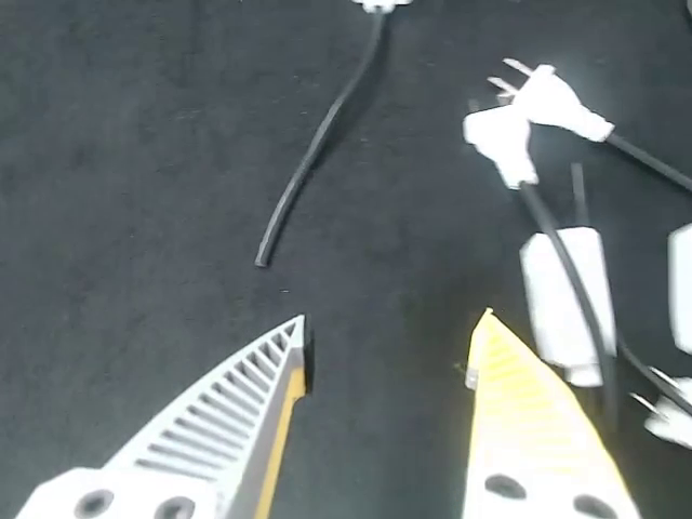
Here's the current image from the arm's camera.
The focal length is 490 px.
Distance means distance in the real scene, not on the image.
What's the length of the vector from the point at (184, 473) to the point at (653, 322)? 189 millimetres or so.
Now determine: the point at (527, 35) or the point at (653, 322), which is farther from the camera? the point at (527, 35)
How far is the point at (278, 486) from where the picture was taken? 196 millimetres.
